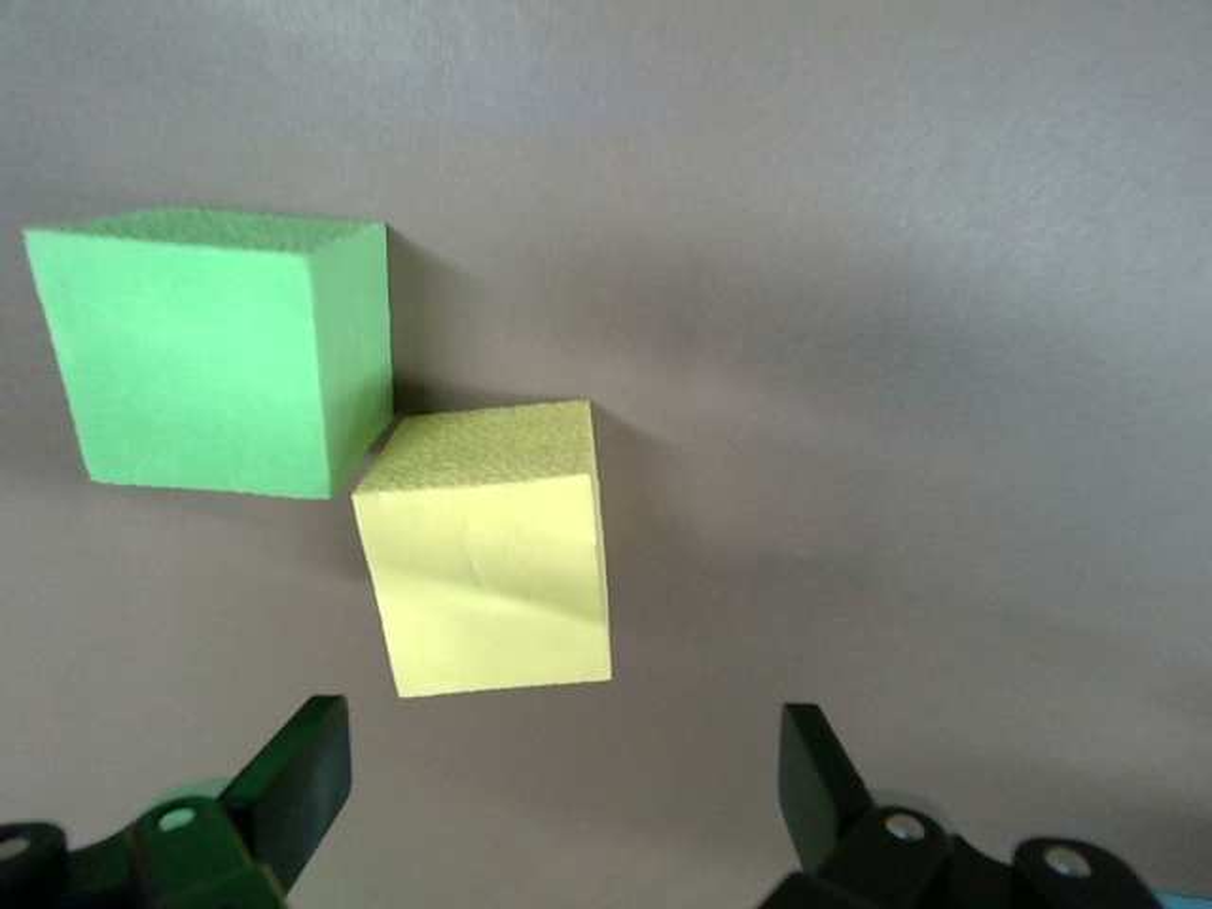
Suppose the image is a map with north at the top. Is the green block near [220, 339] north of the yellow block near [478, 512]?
Yes.

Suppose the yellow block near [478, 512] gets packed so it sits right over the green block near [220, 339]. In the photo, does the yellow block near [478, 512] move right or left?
Left.

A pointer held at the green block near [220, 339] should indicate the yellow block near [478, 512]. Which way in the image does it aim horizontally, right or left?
Right.

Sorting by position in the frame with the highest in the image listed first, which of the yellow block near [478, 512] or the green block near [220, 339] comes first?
The green block.

